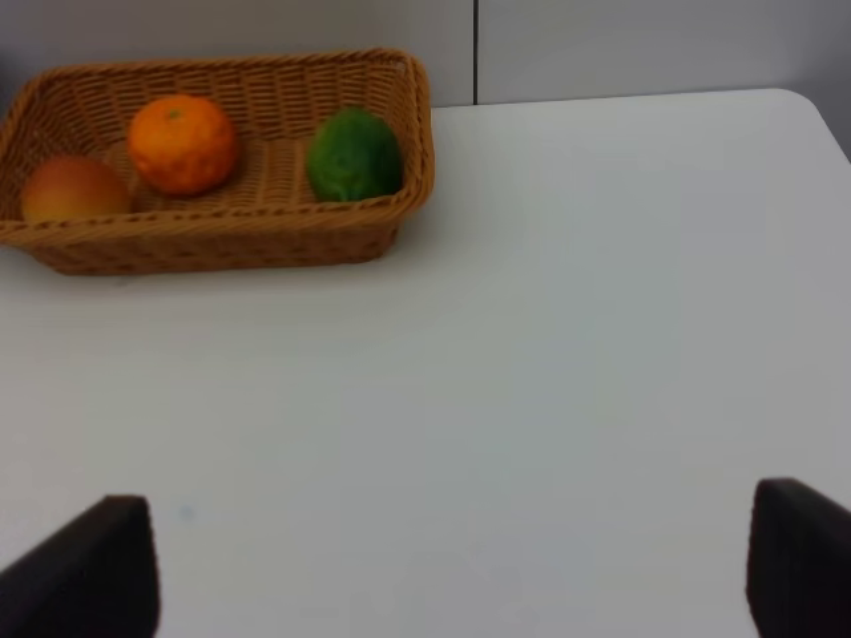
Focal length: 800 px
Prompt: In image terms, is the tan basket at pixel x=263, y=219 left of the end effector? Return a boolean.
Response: true

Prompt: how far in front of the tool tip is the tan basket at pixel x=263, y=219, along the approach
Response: 36.5cm

